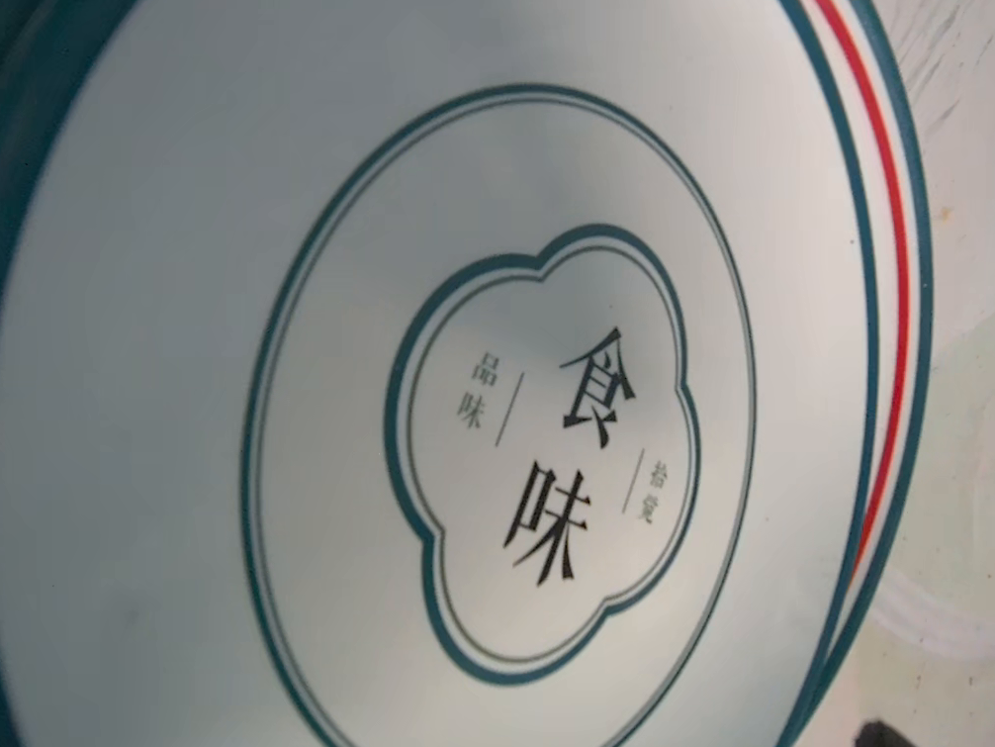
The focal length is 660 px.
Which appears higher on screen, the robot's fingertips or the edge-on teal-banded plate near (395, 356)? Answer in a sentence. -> In the image, the edge-on teal-banded plate near (395, 356) appears higher than the robot's fingertips.
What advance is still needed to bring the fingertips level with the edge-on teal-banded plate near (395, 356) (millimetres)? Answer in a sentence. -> Counting only the direction the gripper points, the edge-on teal-banded plate near (395, 356) is ahead of the jaw tips by 42 millimetres.
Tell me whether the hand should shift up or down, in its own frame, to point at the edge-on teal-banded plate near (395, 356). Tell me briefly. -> Go up.
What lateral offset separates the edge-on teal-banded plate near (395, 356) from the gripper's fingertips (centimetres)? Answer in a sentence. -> Measured left/right from the fingertips, the edge-on teal-banded plate near (395, 356) sits 2.3 centimetres to the left.
